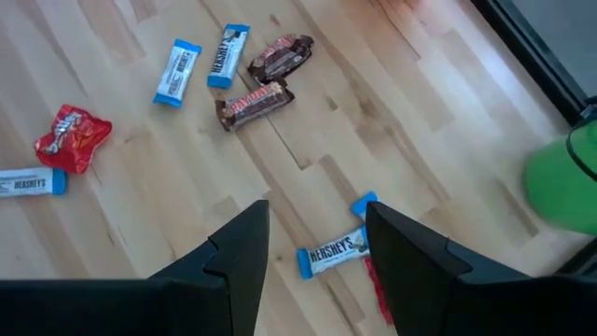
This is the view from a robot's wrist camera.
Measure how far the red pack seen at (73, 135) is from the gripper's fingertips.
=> Distance from the fingertips to the red pack seen at (73, 135): 35.4 centimeters.
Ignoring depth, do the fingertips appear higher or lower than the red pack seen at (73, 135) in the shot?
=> The fingertips are lower in the shot.
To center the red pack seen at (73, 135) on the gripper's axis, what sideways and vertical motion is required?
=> The sideways and vertical offset from the gripper's axis to the red pack seen at (73, 135) is 26.4 centimeters to the left and 3.2 centimeters down.
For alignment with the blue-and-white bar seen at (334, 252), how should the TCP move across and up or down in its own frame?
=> Move 3.1 centimeters to the right and 15.8 centimeters down.
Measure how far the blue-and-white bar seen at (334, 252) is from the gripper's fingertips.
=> Distance from the fingertips to the blue-and-white bar seen at (334, 252): 25.1 centimeters.
